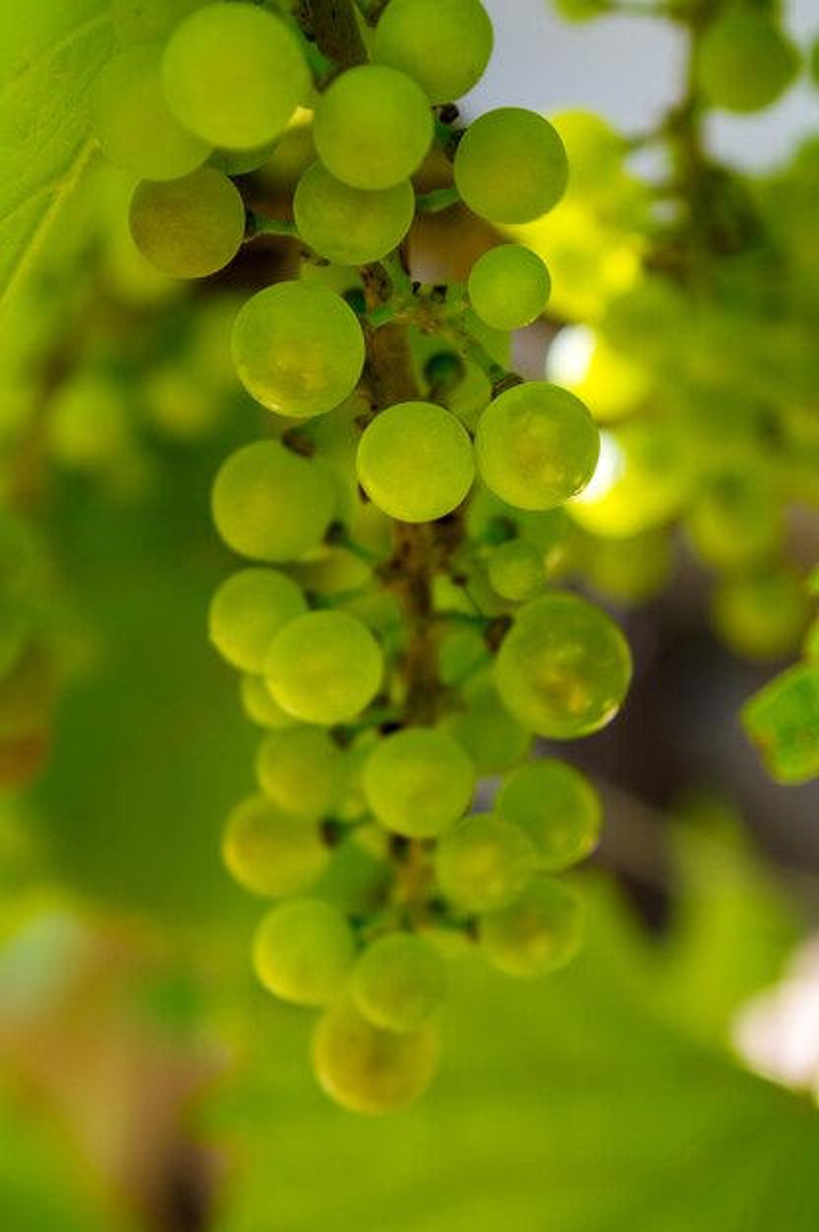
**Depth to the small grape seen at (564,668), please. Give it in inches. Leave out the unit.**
8.6

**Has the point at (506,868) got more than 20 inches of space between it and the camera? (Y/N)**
N

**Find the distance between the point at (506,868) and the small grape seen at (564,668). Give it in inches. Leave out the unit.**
1.0

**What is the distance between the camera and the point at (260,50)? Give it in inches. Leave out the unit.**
7.2

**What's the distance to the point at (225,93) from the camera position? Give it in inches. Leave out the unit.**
7.3

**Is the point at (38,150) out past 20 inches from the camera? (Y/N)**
N

